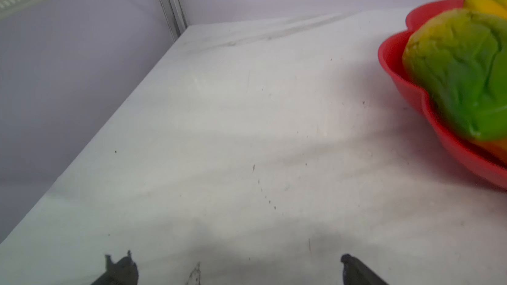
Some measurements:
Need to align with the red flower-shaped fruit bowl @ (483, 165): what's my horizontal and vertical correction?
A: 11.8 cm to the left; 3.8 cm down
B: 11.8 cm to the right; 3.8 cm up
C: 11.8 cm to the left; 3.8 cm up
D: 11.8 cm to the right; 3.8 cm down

B

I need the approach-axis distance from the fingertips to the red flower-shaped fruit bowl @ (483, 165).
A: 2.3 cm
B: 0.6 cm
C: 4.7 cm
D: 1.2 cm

A

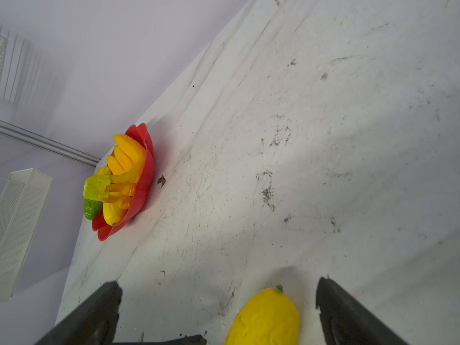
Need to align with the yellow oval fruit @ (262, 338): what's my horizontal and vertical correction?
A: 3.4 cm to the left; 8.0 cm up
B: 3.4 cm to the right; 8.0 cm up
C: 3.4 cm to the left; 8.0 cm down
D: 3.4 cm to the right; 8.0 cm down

D

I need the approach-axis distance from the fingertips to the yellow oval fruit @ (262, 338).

2.1 cm.

